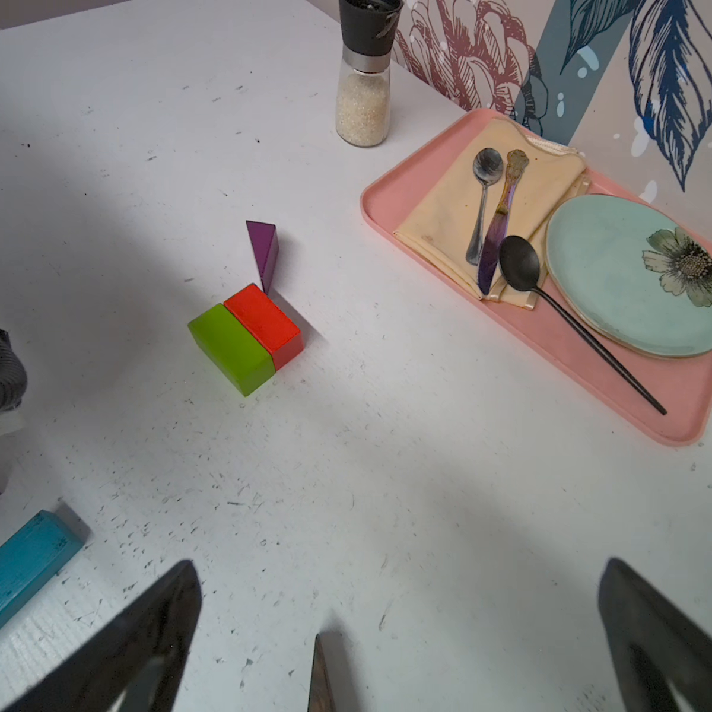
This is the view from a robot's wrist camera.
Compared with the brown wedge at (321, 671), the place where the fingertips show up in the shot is higher.
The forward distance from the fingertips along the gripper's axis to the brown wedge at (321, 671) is 6 cm.
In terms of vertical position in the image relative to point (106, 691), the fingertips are further up.
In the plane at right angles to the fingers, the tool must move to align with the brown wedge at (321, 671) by 4 cm left and 15 cm down.
